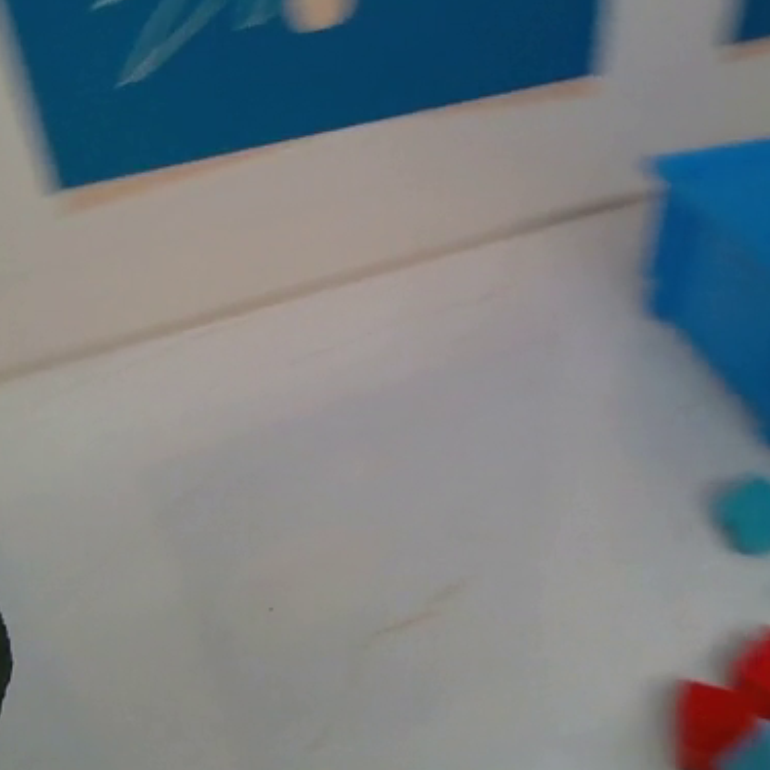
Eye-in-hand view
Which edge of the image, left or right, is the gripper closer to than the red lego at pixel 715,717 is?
Left
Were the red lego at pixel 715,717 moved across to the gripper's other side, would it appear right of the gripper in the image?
No
